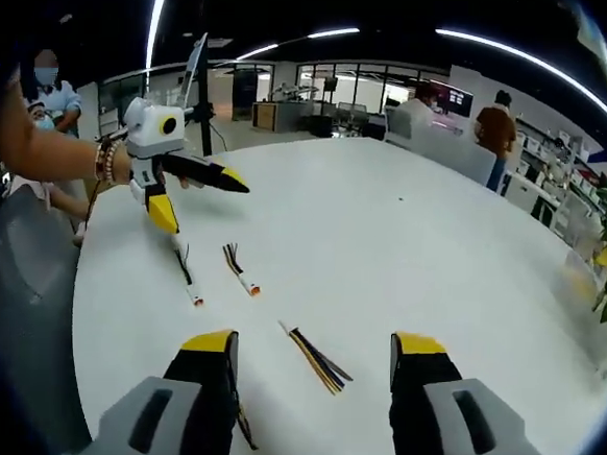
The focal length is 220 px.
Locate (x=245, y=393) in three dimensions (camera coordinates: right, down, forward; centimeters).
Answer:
(-4.5, 12.5, 12.8)

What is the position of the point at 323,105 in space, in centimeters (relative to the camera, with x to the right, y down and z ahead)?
(48.0, -300.4, 484.3)

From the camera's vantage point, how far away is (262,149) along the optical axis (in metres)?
0.676

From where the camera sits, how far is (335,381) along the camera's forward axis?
14.3 centimetres

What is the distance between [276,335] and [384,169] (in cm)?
56.5

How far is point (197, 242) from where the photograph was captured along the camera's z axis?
27.4 centimetres

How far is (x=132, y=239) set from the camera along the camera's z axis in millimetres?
266

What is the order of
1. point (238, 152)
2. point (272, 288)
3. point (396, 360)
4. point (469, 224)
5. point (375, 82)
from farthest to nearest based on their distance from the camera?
point (375, 82)
point (238, 152)
point (469, 224)
point (272, 288)
point (396, 360)

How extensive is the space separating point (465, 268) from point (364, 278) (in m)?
0.173

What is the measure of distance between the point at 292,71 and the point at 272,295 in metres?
7.059

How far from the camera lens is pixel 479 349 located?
0.152m

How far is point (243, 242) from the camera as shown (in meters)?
0.281

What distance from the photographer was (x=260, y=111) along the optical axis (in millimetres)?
4526

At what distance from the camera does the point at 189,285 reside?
8.37 inches

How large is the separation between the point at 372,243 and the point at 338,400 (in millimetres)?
213

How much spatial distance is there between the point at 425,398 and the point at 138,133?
336mm

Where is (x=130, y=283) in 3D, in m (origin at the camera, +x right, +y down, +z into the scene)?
(-0.209, 0.063, 0.199)

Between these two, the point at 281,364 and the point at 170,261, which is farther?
the point at 170,261

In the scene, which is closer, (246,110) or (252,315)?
(252,315)

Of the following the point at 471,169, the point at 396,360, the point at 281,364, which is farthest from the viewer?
the point at 471,169

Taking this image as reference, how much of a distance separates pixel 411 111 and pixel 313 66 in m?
5.101

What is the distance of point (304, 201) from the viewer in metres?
0.383

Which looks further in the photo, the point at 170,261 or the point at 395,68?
the point at 395,68
